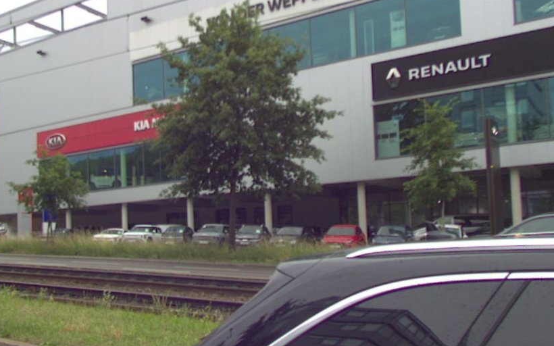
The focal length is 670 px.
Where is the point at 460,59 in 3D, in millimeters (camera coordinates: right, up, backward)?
(8922, 5437, -35545)

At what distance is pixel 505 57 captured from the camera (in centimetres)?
3440

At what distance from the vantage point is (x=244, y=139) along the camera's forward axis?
28080 mm

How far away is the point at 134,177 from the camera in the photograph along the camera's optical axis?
5854 cm

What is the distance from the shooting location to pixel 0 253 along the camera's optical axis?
37.1m

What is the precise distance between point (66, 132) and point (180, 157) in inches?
909

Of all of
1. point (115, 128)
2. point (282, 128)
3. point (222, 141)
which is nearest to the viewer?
point (222, 141)

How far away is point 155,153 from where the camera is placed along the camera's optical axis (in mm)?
30213

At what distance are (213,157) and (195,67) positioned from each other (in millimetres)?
4152

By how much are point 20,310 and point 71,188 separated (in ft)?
93.0

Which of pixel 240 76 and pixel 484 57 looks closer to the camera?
pixel 240 76

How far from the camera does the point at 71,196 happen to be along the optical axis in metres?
35.8

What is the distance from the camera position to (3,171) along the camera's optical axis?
54.1 meters

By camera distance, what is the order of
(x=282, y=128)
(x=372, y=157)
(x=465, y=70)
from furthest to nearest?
(x=372, y=157) > (x=465, y=70) > (x=282, y=128)

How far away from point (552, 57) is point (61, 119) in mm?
34065

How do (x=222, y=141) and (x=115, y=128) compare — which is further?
(x=115, y=128)

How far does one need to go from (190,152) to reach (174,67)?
408 cm

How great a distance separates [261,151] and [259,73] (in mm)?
3229

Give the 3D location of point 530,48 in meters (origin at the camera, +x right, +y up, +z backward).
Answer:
(11.60, 5.61, -33.88)

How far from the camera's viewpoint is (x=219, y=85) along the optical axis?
93.4 feet

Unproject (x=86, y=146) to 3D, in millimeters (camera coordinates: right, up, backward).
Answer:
(-14157, 1922, -48845)

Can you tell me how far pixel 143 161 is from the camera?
46239 millimetres

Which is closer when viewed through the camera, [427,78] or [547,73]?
[547,73]
